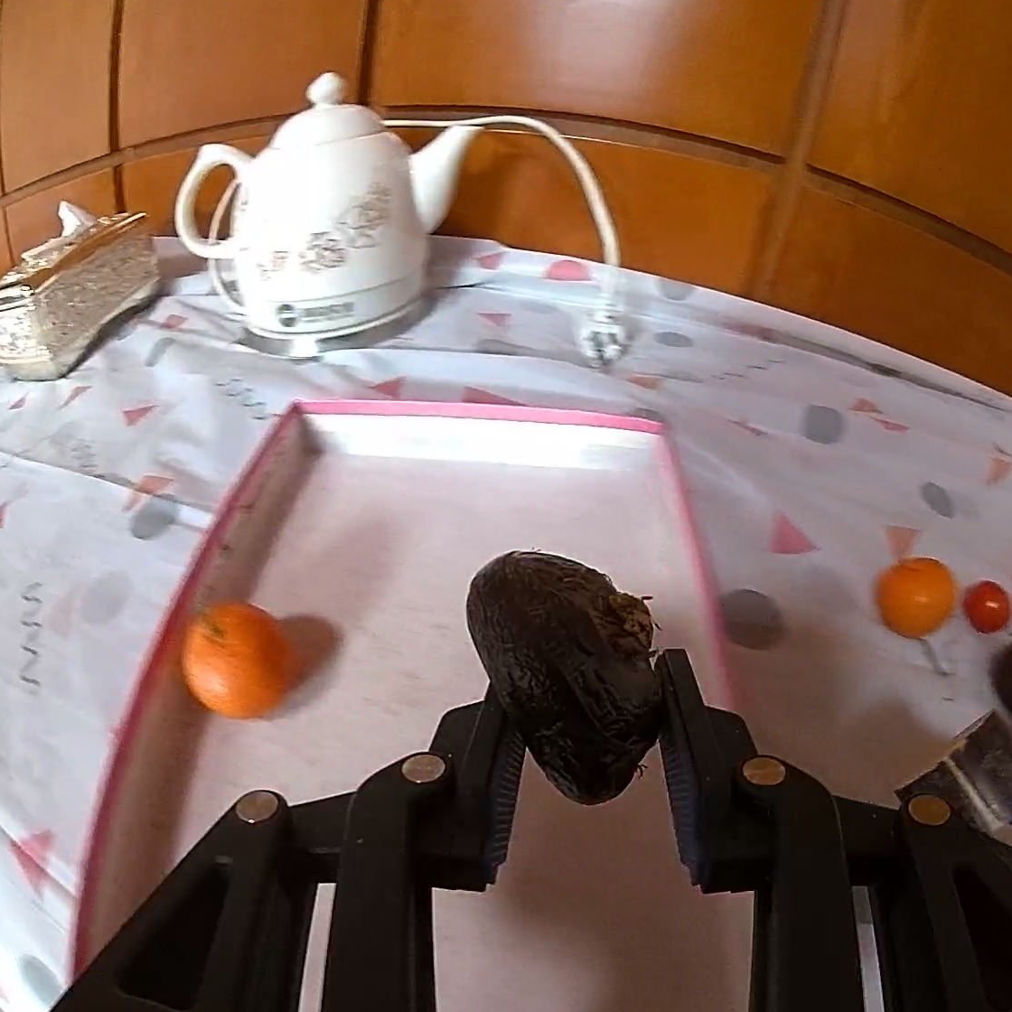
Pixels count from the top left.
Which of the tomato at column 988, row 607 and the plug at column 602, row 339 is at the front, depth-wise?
the tomato
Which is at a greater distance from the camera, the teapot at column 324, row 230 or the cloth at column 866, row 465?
the cloth
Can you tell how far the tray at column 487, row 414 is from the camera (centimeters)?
around 26.1 centimeters
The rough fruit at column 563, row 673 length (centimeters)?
around 4.7 centimeters
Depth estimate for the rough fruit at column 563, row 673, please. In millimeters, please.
around 88 millimeters
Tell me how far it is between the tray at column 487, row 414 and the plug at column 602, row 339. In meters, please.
around 0.139 meters
